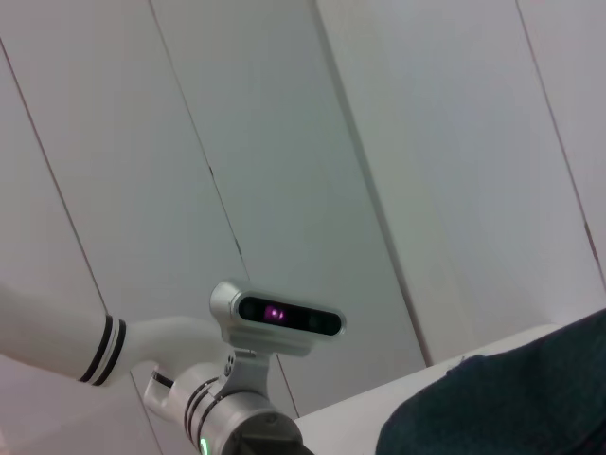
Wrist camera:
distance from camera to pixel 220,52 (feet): 4.4
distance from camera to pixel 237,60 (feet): 4.4
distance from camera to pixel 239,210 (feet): 4.5
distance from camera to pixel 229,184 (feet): 4.5
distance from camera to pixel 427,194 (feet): 3.2
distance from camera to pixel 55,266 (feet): 4.5
